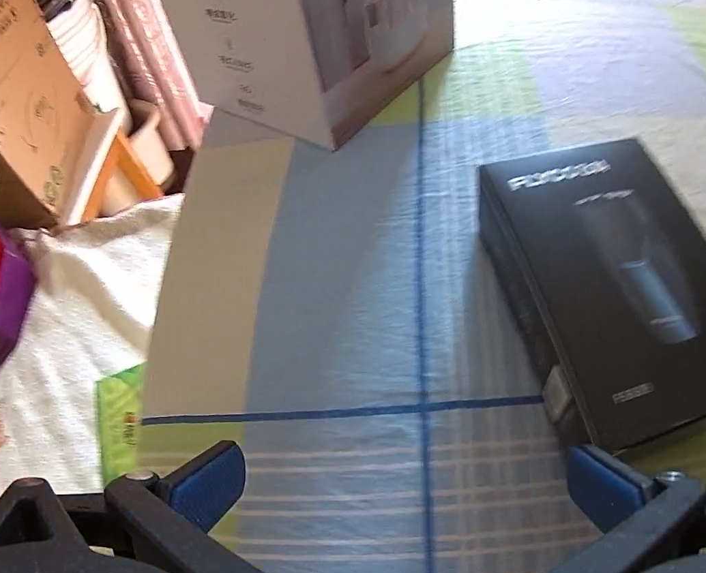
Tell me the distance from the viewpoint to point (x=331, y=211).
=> 10.1 in.
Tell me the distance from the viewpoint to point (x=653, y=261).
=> 6.3 in.
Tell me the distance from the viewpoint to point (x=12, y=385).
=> 23.1 in.
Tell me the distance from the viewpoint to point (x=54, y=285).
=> 26.2 in.
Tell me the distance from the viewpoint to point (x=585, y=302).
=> 6.2 in.
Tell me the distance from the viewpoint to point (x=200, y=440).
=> 8.0 in.
